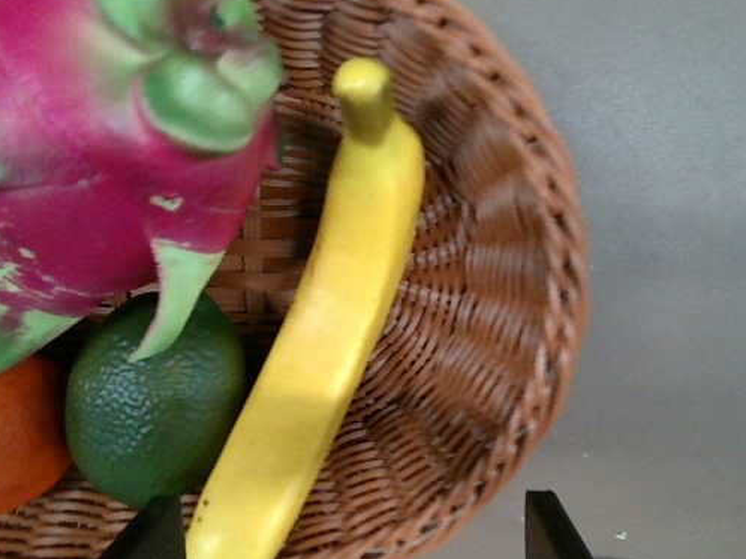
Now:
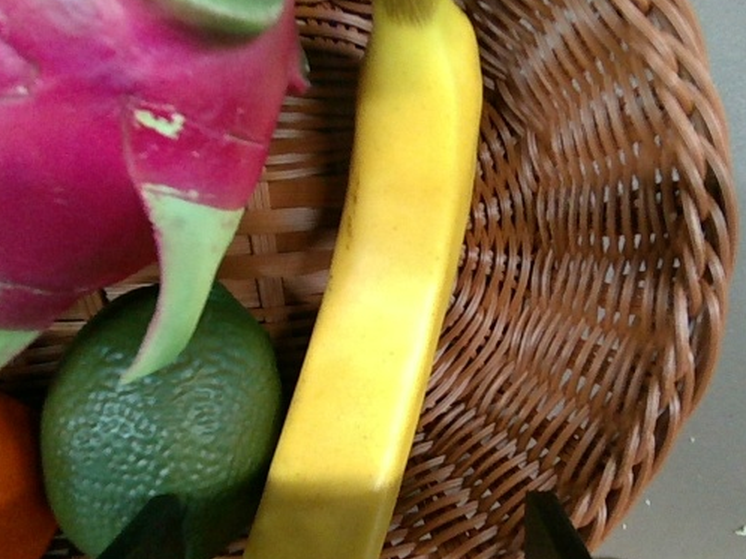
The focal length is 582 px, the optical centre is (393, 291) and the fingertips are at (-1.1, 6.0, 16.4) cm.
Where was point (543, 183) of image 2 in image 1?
[471, 242]
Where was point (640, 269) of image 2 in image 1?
[523, 319]
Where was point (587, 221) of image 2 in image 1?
[495, 278]
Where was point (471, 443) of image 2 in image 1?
[394, 434]
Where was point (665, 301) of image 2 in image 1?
[534, 348]
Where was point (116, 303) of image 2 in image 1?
[134, 300]
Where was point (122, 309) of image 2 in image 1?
[134, 308]
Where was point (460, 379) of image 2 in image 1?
[395, 384]
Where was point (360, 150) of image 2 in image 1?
[326, 215]
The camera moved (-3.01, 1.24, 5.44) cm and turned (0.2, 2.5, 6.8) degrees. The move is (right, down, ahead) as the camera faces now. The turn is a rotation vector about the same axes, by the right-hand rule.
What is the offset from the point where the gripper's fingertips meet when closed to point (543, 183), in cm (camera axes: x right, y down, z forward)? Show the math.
In image 1: (471, 242)
Lens distortion: small
With the camera's turn undone = (471, 242) rotated by (-0.2, -2.5, -6.8) degrees = (439, 237)
Disparity in x = 439 - 543 = -104 px
Pixels from centre = 439 - 393 = 46 px
Depth = (focal length * move right - pixels from centre * move ahead) / disparity = (582 * (-3.01) - 46 * 5.44) / (-104) = (-1751.82 - 250.24) / (-104) = -2002.06 / (-104) = 19.3 cm
Right of the camera = (x - centre x) * depth / focal length = (543 - 393) * 19.3 / 582 = 5.0 cm
Down from the camera = (y - centre y) * depth / focal length = (183 - 291) * 19.3 / 582 = -3.6 cm
Offset = (right, down, depth) - fingertips = (5.0, -3.6, 19.3) - (-1.1, 6.0, 16.4) = (6.1, -9.6, 2.9) cm
If I closed now, would that point be between the fingertips? no
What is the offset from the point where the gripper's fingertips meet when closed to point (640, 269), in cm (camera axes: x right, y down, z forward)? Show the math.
In image 1: (523, 319)
Lens distortion: small
With the camera's turn undone = (523, 319) rotated by (-0.2, -2.5, -6.8) degrees = (499, 307)
Disparity in x = 499 - 640 = -141 px
Pixels from centre = 499 - 393 = 106 px
Depth = (focal length * move right - pixels from centre * move ahead) / disparity = (582 * (-3.01) - 106 * 5.44) / (-141) = (-1751.82 - 576.64) / (-141) = -2328.46 / (-141) = 16.5 cm
Right of the camera = (x - centre x) * depth / focal length = (640 - 393) * 16.5 / 582 = 7.0 cm
Down from the camera = (y - centre y) * depth / focal length = (269 - 291) * 16.5 / 582 = -0.6 cm
Offset = (right, down, depth) - fingertips = (7.0, -0.6, 16.5) - (-1.1, 6.0, 16.4) = (8.1, -6.6, 0.1) cm
If I closed now, would that point be between the fingertips? no
